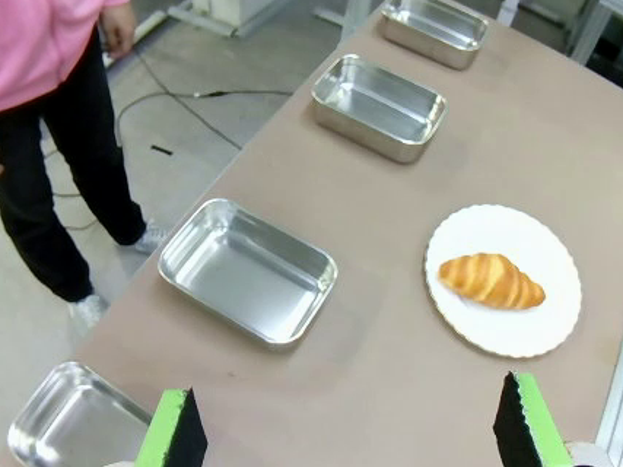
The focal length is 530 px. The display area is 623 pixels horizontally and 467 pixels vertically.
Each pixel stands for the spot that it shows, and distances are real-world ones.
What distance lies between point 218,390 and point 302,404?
0.095m

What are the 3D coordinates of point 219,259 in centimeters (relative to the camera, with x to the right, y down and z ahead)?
(-11.3, 3.1, 64.3)

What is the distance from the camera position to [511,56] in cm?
94.5

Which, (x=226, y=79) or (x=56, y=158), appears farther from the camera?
(x=226, y=79)

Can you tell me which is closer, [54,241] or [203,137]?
[54,241]

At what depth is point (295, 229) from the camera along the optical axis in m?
0.682

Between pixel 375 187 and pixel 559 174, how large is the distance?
318 mm

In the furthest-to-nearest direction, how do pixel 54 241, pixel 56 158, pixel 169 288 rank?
pixel 56 158, pixel 54 241, pixel 169 288

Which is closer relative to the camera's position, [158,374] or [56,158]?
[158,374]

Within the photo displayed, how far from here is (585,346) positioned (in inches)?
24.88

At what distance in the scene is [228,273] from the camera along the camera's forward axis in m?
0.635

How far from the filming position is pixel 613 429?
0.712 m

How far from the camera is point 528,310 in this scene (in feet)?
2.107

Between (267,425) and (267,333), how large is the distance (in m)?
0.107

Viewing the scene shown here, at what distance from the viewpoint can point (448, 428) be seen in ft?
1.837

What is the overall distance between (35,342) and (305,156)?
1188mm

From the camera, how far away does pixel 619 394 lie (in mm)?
748

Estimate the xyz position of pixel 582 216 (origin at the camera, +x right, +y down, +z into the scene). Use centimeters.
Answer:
(42.1, -2.9, 75.0)

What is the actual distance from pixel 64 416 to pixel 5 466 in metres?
0.094

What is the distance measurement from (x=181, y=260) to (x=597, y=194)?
64.9 centimetres

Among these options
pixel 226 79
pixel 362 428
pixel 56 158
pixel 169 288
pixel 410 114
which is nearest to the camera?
pixel 362 428

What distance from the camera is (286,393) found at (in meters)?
0.567

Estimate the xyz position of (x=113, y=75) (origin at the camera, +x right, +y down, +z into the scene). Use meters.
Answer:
(-0.820, -0.663, 2.032)
